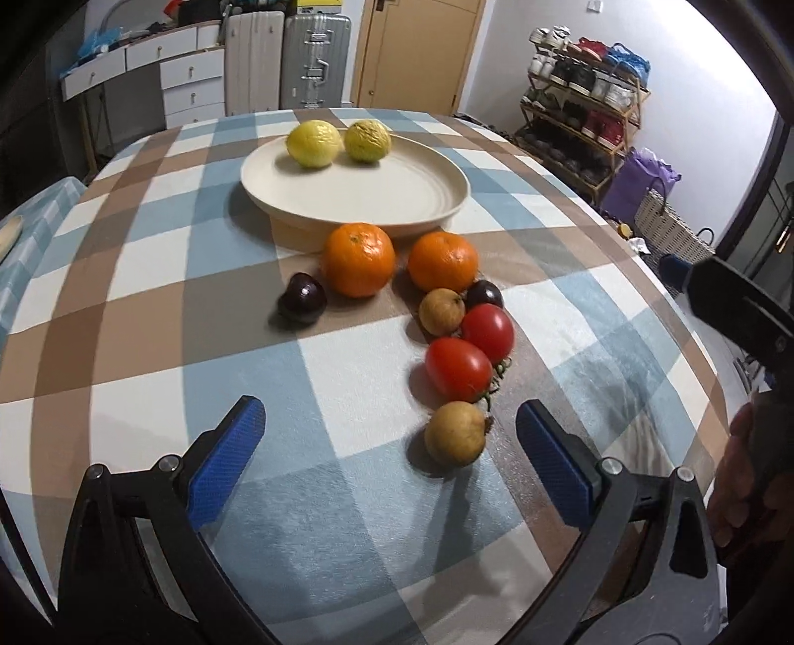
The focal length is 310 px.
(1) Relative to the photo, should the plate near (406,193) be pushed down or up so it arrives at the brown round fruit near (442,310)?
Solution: down
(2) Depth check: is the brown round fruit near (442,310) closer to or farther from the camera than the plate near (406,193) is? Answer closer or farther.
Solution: closer
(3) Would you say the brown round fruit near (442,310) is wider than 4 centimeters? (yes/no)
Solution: no
